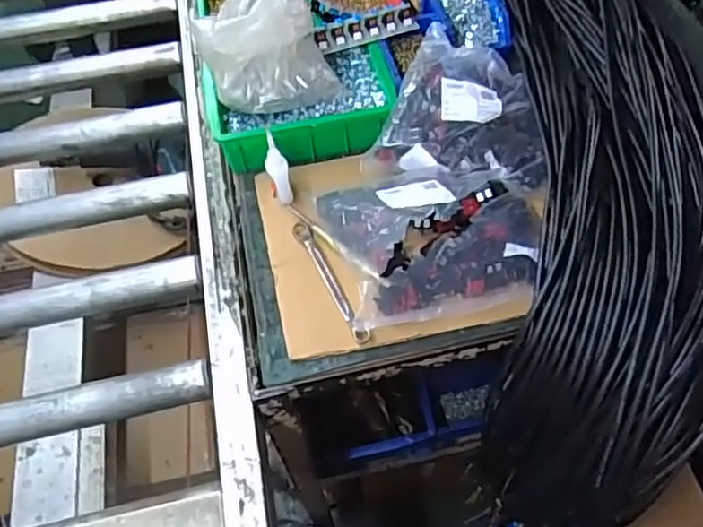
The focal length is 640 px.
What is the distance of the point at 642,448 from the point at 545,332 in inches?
6.38

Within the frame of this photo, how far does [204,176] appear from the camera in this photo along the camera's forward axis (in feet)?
3.045

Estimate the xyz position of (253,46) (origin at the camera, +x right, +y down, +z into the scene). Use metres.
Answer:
(-0.123, -0.275, 0.822)

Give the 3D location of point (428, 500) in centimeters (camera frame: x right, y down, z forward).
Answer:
(16.1, 49.5, 133.8)

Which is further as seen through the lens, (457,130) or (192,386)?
(457,130)

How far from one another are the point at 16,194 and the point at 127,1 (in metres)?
0.410

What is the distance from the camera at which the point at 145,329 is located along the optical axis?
1.298 metres

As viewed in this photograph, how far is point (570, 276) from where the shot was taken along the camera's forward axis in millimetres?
716

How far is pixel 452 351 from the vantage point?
28.84 inches

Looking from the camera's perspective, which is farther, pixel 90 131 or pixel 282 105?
pixel 90 131

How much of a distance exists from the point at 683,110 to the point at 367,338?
0.546m

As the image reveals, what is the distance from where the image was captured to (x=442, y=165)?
2.747 feet

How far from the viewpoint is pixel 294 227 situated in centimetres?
82.3

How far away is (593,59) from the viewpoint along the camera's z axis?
3.050 feet

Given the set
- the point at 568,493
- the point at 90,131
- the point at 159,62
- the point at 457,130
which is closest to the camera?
the point at 568,493

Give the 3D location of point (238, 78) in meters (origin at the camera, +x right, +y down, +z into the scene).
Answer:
(-0.146, -0.240, 0.843)

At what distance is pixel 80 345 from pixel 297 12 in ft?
2.018

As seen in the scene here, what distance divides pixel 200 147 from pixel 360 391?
48.7 centimetres

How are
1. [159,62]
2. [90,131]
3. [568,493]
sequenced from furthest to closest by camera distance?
[159,62] > [90,131] > [568,493]

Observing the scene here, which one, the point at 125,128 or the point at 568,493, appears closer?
the point at 568,493

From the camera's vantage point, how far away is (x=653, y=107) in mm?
826

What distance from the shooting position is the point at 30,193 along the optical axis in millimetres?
1220

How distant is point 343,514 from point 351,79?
889 mm
